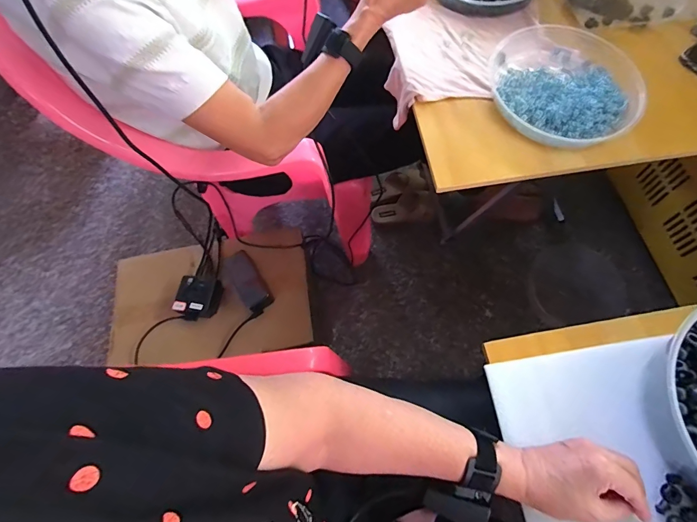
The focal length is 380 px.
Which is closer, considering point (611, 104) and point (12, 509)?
point (12, 509)

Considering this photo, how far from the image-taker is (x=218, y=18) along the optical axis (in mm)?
626

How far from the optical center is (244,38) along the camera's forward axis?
2.177 ft

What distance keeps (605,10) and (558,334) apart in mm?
644

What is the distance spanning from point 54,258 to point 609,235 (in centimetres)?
170.8

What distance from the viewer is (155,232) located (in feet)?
4.304

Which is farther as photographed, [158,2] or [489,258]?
[489,258]

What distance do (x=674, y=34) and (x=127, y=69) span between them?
906mm

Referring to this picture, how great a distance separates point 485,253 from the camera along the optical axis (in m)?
1.073

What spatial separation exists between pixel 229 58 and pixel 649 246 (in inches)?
43.45

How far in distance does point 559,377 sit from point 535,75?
479 mm

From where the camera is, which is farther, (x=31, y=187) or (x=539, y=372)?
(x=31, y=187)

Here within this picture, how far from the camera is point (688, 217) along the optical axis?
2.738ft

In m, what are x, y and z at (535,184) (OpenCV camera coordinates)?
(0.557, -0.227, 1.059)

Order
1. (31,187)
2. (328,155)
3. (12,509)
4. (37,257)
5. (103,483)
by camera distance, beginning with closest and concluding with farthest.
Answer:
(12,509) → (103,483) → (328,155) → (37,257) → (31,187)

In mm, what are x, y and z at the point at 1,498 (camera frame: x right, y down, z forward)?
(-126, 86, 156)

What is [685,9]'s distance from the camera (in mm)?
622

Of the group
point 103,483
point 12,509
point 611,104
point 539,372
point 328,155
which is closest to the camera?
point 12,509

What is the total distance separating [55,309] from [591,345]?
139.4 cm

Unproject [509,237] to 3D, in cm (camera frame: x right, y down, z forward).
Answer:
(47.9, -7.0, 106.8)

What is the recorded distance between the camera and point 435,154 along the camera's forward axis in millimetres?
565

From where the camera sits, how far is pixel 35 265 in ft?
4.227

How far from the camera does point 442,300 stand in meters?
1.030
